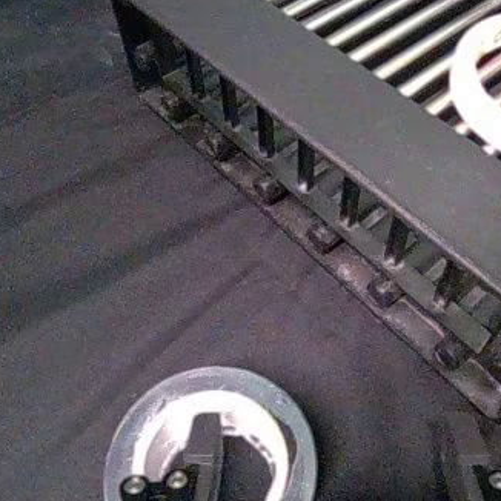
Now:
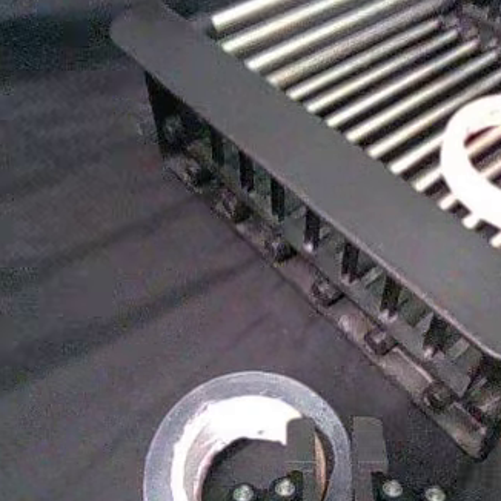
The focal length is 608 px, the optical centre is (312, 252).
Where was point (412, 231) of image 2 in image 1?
[425, 164]
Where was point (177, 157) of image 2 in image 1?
[152, 89]
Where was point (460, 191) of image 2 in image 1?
[472, 120]
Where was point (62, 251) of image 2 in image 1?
[25, 198]
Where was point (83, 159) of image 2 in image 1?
[47, 93]
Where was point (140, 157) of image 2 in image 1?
[111, 91]
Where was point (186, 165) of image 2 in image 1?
[163, 98]
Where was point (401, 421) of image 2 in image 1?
[411, 381]
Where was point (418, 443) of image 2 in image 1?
[429, 404]
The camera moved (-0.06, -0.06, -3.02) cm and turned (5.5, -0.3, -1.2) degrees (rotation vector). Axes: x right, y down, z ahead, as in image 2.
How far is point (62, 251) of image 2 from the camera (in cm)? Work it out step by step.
Match in image 1: (25, 198)
Lens distortion: small
Corrected for the turn = (25, 198) rotated by (-5.5, 0.3, 1.2) degrees = (31, 251)
Shift in x = 31 - 62 = -31 px
Pixels from centre = 31 - 312 = -281 px
Depth = (focal length · move right - pixels from centre · move ahead) / shift = (608 · (-0.06) - (-281) · (-3.02)) / (-31) = (-36.48 - 848.62) / (-31) = -885.1 / (-31) = 28.6 cm
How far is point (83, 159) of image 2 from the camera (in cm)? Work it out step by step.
Match in image 1: (47, 93)
Lens distortion: small
Corrected for the turn = (47, 93) rotated by (-5.5, 0.3, 1.2) degrees = (59, 149)
Shift in x = 59 - 83 = -24 px
Pixels from centre = 59 - 312 = -253 px
Depth = (focal length · move right - pixels from centre · move ahead) / shift = (608 · (-0.06) - (-253) · (-3.02)) / (-24) = (-36.48 - 764.06) / (-24) = -800.54 / (-24) = 33.4 cm
